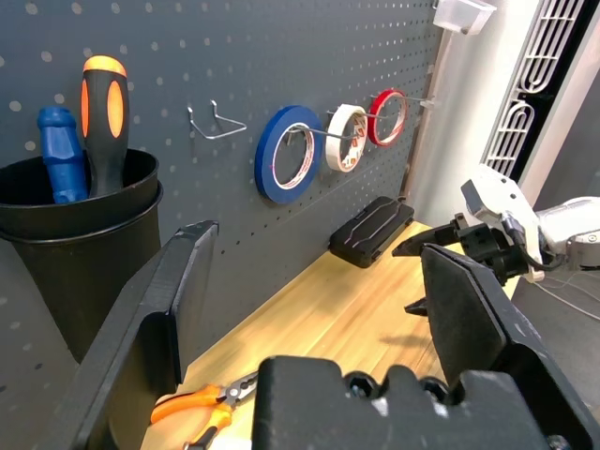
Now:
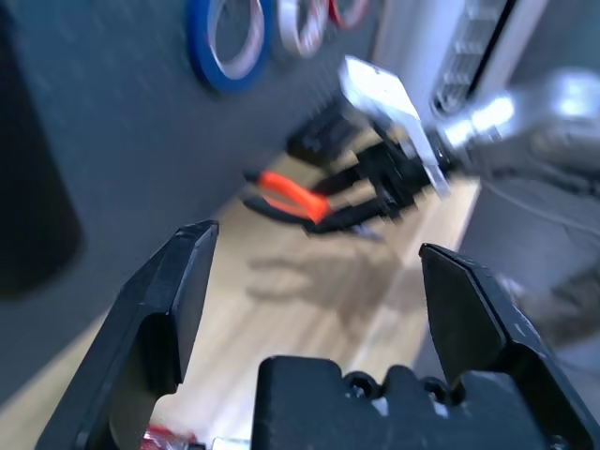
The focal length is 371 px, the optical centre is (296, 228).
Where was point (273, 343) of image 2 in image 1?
hidden
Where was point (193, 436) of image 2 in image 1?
out of view
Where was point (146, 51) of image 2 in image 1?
[223, 176]
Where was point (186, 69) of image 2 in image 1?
[250, 188]
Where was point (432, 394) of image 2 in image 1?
on the gripper
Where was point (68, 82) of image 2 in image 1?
[165, 203]
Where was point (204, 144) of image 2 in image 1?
[259, 245]
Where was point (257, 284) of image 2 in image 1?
hidden
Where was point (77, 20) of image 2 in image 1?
[179, 160]
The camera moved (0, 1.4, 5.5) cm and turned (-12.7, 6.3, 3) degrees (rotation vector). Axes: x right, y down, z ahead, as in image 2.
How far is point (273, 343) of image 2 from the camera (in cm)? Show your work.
In image 1: hidden, so can't triangulate
Depth: about 37.5 cm
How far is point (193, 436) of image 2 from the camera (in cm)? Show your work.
In image 1: out of view, so can't triangulate
Depth: about 31.6 cm
